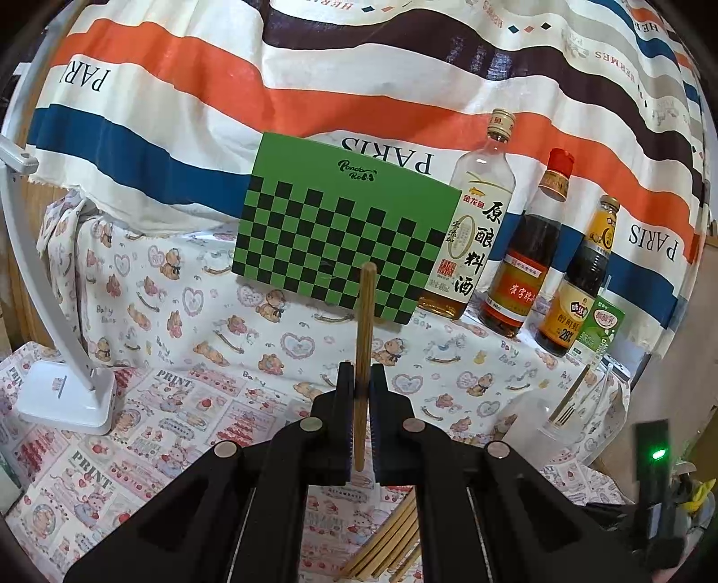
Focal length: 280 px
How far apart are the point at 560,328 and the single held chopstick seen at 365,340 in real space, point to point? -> Estimated: 0.339 metres.
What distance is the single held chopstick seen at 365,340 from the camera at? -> I'd estimate 0.106 metres.
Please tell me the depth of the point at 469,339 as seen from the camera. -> Roughly 0.283 metres.
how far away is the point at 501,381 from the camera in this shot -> I'd say 0.307 metres.
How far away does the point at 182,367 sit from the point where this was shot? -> Depth: 0.286 metres.
